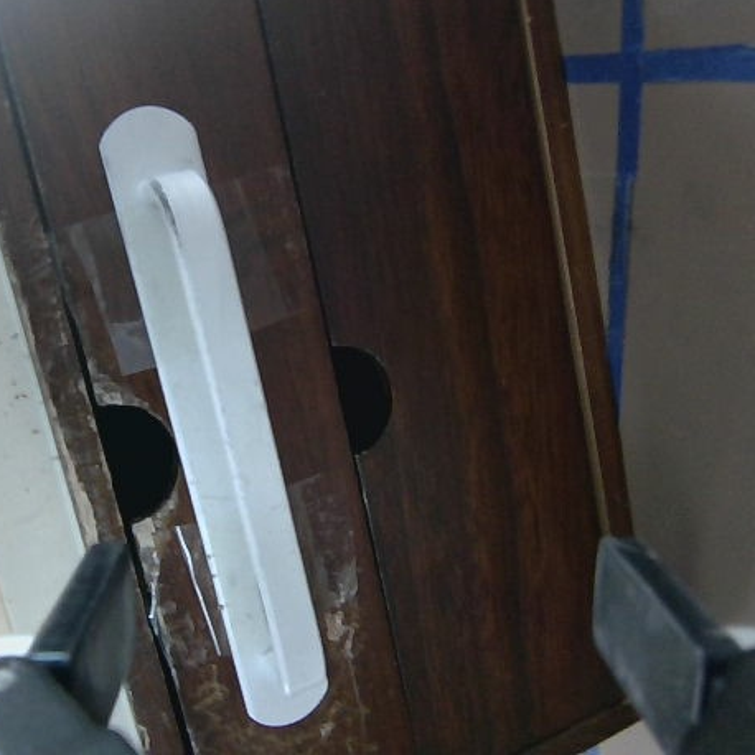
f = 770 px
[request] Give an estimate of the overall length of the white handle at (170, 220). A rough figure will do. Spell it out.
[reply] twenty centimetres
